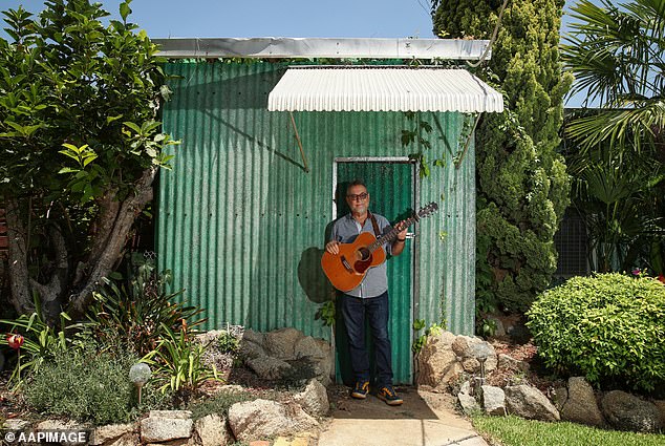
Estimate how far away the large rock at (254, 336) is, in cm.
619.9
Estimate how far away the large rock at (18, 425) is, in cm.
467.2
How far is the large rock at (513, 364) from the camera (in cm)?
608.6
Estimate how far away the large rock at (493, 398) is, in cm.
552.3
